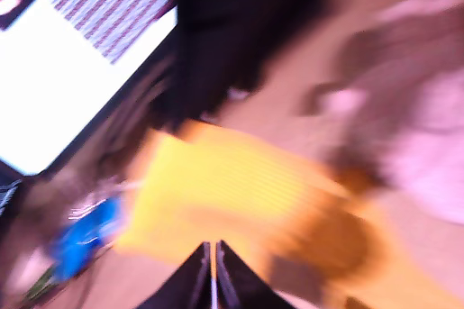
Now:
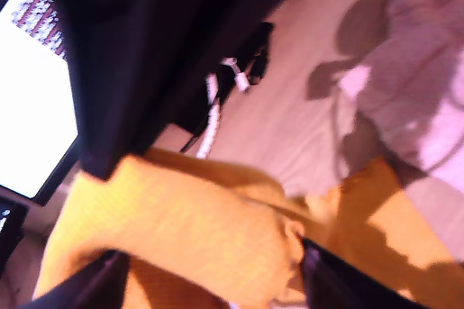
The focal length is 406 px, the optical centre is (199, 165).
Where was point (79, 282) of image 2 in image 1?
on the gripper
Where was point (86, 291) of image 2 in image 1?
on the gripper
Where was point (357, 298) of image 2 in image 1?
on the gripper
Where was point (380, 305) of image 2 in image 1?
on the gripper
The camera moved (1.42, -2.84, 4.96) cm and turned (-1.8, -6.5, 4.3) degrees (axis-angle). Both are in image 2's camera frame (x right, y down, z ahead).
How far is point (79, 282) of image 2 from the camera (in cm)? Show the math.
In image 1: it moves with the camera, so can't triangulate
Depth ~ 10.3 cm
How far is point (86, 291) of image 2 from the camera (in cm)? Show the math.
In image 1: it moves with the camera, so can't triangulate
Depth ~ 9.9 cm
